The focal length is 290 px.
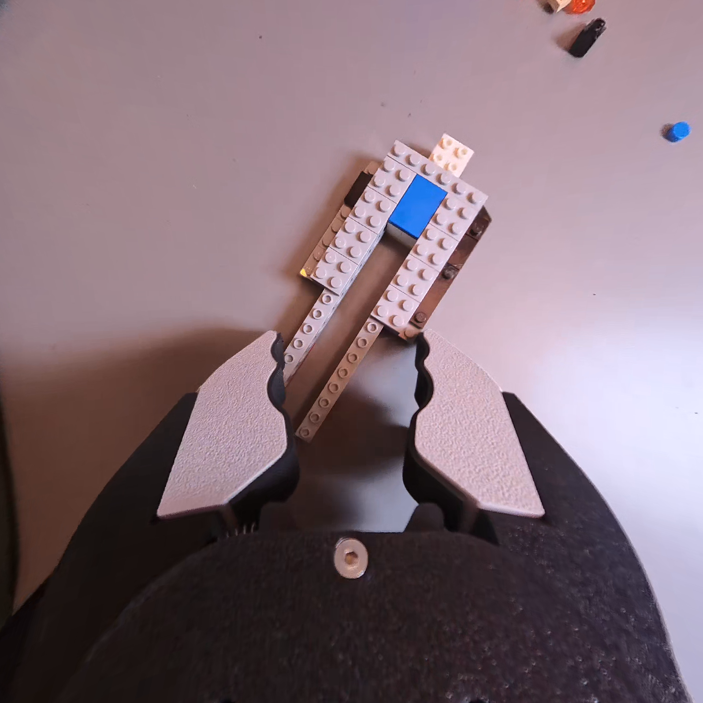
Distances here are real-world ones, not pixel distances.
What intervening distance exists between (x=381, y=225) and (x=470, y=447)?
0.330ft

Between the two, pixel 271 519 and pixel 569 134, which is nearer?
pixel 271 519

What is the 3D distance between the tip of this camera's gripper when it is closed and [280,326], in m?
0.036

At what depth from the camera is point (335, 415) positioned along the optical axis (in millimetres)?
147

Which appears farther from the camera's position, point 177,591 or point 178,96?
point 178,96

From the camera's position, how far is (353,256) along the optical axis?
0.133 m

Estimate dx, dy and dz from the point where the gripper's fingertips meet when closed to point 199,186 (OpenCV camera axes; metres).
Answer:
(-0.078, -0.077, 0.008)

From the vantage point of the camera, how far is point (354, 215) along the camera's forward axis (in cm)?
13.2

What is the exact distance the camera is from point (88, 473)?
152 mm

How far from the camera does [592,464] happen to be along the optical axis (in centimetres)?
14.2

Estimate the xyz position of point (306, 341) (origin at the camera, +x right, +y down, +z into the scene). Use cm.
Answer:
(-2.2, -0.5, 14.2)

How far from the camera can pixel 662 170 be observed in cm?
14.2

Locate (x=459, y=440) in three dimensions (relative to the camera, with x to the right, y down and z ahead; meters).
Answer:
(0.028, 0.023, 0.075)

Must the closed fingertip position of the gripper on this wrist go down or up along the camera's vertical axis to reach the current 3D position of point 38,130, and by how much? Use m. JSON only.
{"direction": "up", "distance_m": 0.108}

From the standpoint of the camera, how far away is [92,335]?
6.02 inches

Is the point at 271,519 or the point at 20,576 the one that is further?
the point at 20,576

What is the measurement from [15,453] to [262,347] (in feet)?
0.513

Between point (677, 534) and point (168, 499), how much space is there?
0.215 metres

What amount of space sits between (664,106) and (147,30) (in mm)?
263

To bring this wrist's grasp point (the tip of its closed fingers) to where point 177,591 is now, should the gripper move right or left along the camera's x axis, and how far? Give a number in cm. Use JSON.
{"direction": "left", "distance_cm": 2.7}

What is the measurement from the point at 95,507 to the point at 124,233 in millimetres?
147

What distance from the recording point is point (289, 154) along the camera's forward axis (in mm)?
150

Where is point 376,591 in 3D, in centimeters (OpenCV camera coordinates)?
(0.4, 3.7, 4.6)

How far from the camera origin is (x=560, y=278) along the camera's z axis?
0.144 m
